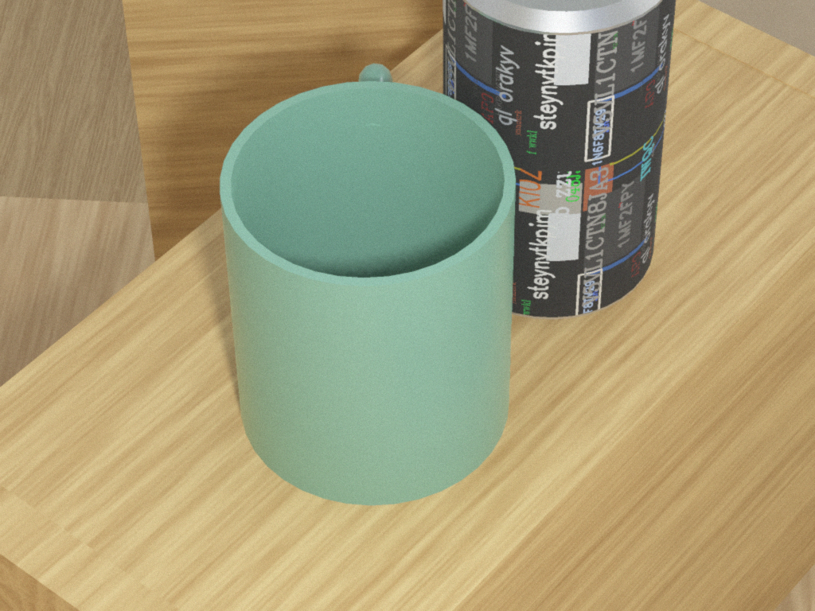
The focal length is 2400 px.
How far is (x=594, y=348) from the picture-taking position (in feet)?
2.40

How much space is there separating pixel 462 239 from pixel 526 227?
0.063 feet

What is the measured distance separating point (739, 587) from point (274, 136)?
29.4 cm

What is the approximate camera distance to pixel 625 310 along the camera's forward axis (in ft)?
2.43

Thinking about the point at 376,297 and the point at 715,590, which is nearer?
the point at 376,297

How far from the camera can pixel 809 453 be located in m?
0.86

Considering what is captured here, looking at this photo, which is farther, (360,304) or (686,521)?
(686,521)

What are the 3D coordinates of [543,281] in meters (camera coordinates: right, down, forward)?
(0.041, -0.007, 0.722)

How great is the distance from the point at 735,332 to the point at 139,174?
1.60 meters

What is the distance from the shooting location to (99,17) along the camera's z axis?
246.1cm

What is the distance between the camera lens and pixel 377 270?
0.73 m

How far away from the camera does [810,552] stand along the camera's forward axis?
0.93 meters

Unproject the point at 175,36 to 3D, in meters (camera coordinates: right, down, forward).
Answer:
(-0.085, -0.099, 0.883)

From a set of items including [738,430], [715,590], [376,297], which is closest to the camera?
[376,297]

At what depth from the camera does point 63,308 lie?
103.8 cm

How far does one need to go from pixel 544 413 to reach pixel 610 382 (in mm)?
23

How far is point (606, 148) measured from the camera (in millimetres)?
686

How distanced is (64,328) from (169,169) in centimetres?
12.9

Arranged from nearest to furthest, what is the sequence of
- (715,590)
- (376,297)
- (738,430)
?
1. (376,297)
2. (738,430)
3. (715,590)

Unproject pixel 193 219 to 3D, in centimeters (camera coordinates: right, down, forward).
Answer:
(-8.5, -3.4, 95.1)

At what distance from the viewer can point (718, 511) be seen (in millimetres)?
811

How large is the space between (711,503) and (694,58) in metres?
0.15
